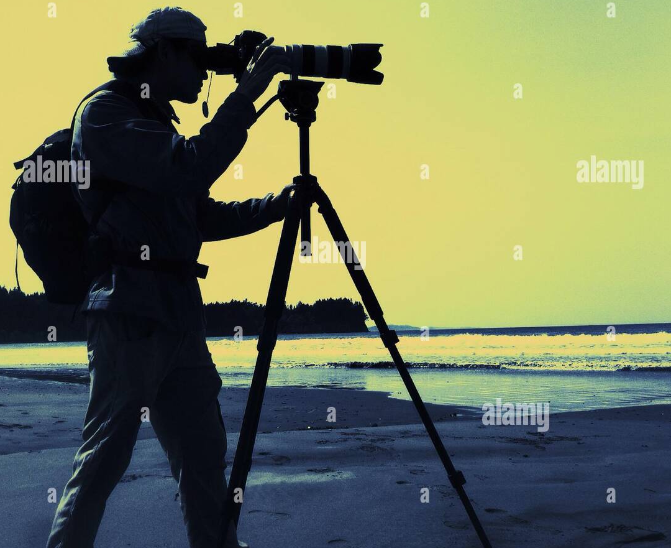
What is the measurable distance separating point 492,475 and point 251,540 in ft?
5.77

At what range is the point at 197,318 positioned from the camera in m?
2.13

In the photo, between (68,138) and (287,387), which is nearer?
(68,138)

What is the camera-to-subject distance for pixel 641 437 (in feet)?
16.6

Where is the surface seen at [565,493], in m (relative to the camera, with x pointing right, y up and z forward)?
(1.28, -1.22, 3.40)

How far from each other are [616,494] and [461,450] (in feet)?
4.72

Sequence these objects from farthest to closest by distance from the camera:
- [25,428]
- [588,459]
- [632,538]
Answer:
[25,428], [588,459], [632,538]

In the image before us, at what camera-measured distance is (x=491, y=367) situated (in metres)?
14.3

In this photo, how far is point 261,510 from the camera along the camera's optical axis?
3.20 metres

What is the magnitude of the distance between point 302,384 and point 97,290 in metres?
9.16

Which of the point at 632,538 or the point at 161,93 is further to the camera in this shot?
the point at 632,538

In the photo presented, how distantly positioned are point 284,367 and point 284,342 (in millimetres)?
20685

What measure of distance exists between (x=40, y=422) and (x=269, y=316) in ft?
16.9

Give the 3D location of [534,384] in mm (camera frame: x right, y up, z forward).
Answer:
(3292, -1826, 10140)

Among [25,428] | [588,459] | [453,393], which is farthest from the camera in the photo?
[453,393]

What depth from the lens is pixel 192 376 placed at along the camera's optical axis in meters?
2.11

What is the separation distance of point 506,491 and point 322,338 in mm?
41098

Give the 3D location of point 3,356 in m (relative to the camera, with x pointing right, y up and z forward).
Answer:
(-12.88, -3.18, 23.61)

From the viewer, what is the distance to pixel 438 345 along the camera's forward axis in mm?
28308

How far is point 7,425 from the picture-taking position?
597 centimetres

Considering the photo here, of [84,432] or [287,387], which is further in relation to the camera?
[287,387]

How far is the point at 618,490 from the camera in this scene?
3434 mm

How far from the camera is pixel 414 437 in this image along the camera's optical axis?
5.23 m
